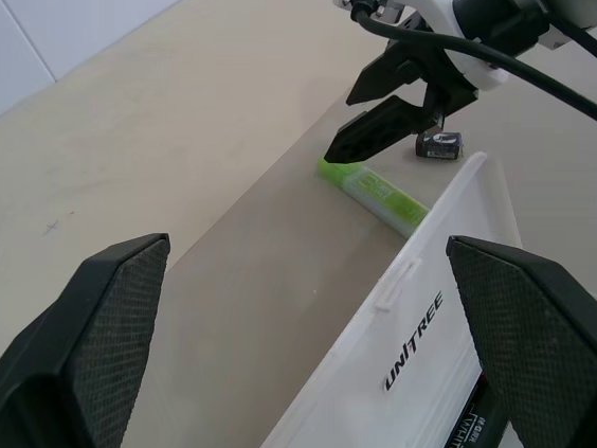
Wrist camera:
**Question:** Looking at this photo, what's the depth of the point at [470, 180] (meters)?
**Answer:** Estimated at 0.207 m.

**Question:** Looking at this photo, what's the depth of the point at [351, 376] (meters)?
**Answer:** Estimated at 0.165 m.

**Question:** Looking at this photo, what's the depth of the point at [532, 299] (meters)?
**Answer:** Estimated at 0.072 m.

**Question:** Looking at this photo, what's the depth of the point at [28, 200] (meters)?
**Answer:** Estimated at 0.403 m.

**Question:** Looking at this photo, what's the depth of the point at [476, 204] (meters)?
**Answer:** Estimated at 0.215 m.

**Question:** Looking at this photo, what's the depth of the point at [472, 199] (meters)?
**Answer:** Estimated at 0.211 m.

